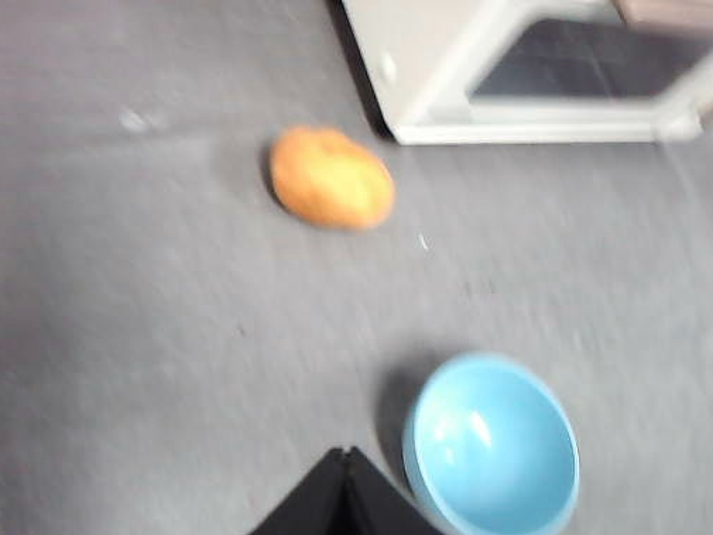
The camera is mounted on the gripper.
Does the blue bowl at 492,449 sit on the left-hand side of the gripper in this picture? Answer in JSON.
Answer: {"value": false}
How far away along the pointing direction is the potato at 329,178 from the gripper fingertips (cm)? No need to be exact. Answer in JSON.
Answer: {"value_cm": 35}
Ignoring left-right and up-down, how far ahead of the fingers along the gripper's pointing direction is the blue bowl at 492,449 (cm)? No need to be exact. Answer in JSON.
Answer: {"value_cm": 29}
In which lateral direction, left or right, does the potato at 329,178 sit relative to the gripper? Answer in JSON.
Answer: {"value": "left"}
